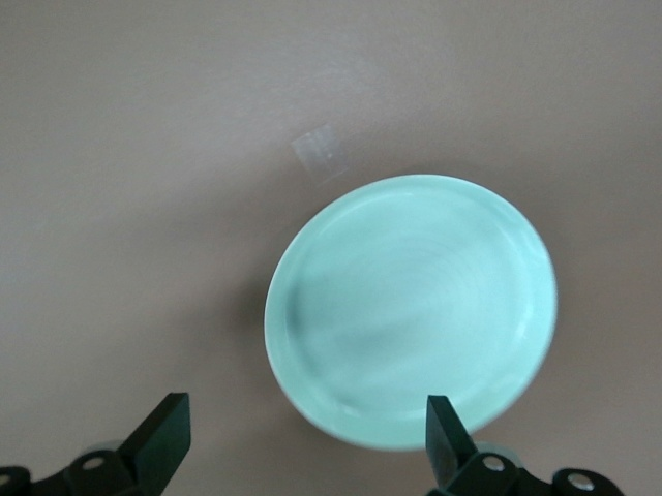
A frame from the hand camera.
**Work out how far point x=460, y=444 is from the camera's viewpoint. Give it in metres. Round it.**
~0.11 metres

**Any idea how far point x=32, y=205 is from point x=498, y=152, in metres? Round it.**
~0.28 metres

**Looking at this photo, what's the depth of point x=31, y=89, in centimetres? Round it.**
~22 centimetres

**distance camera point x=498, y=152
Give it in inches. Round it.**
~10 inches

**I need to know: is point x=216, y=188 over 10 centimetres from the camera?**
yes

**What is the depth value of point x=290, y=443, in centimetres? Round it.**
~29 centimetres

